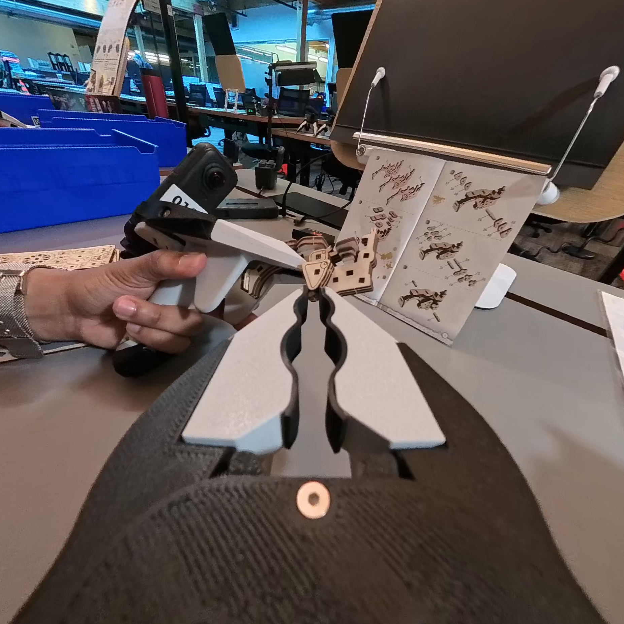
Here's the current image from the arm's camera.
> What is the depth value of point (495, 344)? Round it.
28 centimetres
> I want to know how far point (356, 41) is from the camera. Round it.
145 centimetres
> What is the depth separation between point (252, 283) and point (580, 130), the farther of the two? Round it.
4 centimetres
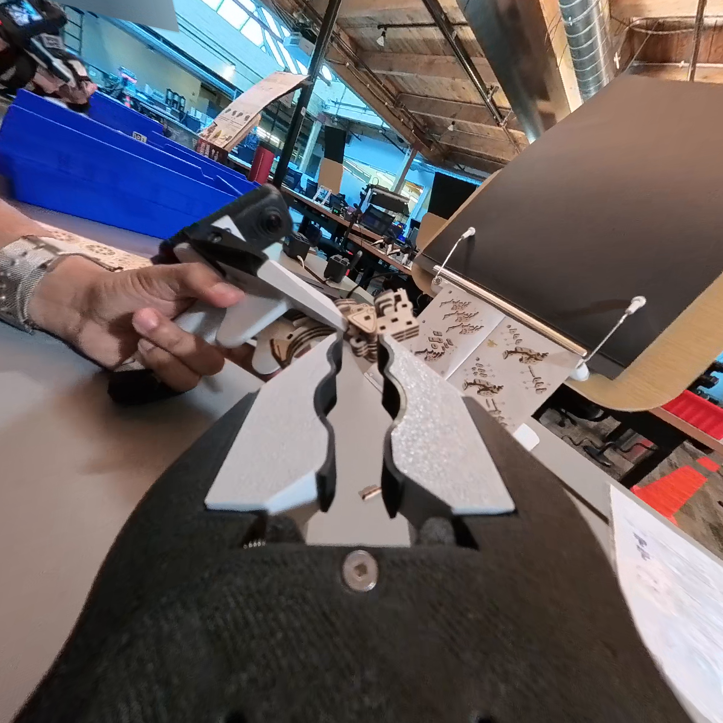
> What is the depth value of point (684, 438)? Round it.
132 centimetres
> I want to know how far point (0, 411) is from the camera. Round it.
16 centimetres
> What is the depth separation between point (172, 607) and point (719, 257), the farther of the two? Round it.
25 centimetres
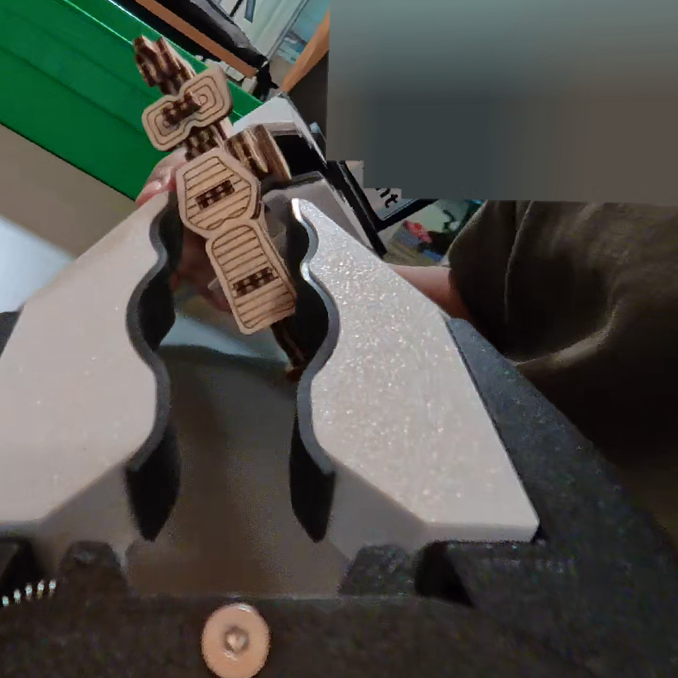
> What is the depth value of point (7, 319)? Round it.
9 centimetres
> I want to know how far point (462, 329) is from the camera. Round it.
10 centimetres
